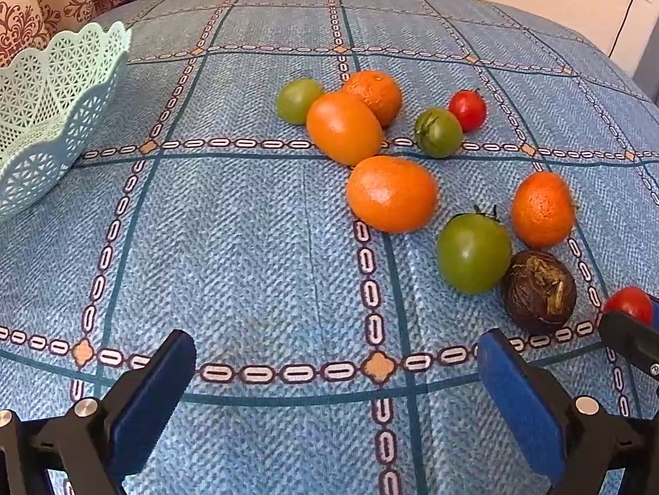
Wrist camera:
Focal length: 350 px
If the image is cropped to the columns between its right edge and the dark fruit at x=539, y=287's center, is the smooth orange fruit at x=392, y=193's center inside the crop?
[A] yes
[B] no
=> B
To correct an aim that landed on the dark fruit at x=539, y=287 when the smooth orange fruit at x=392, y=193 was the target, which way in the image should it move, left or right?
[A] right
[B] left
=> B
Looking from the bottom of the picture upward, is the red tomato at x=467, y=104 seen later than the dark fruit at x=539, y=287?
[A] no
[B] yes
=> B
Under the rule 'ignore the red tomato at x=467, y=104 unless it is the nearer of it and the dark fruit at x=539, y=287 to the lens', is the red tomato at x=467, y=104 ignored?
[A] yes
[B] no
=> A
